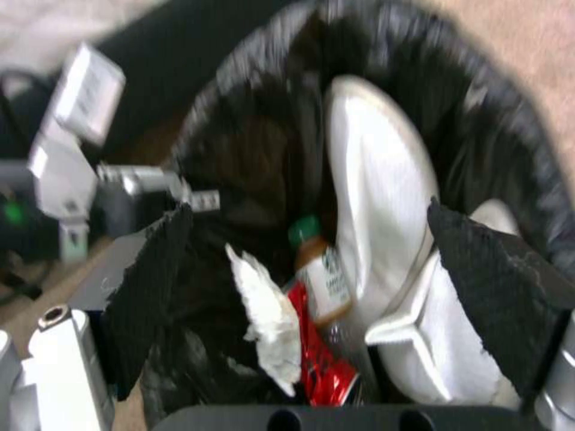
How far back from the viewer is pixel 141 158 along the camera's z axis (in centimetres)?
69.3

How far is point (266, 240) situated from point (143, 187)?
13.5 cm

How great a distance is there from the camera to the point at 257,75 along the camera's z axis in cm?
21.0

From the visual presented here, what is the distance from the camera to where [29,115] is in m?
0.506

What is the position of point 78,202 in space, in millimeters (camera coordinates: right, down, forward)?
(-135, -7, 188)

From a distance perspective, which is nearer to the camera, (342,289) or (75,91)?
(75,91)

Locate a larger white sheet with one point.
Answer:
[377, 227]

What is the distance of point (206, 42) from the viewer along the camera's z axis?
63.3 centimetres

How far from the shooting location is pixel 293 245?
31.8 cm

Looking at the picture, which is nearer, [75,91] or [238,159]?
[75,91]

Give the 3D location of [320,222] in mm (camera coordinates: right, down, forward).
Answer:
(34, 4, 308)

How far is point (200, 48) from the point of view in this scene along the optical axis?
2.079 feet

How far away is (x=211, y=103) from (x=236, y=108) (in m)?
0.020

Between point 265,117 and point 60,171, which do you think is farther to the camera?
point 265,117

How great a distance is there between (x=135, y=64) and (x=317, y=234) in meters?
0.482

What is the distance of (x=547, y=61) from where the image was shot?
72.5cm

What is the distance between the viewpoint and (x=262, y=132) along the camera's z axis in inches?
9.49

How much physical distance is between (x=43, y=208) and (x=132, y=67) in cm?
47.0
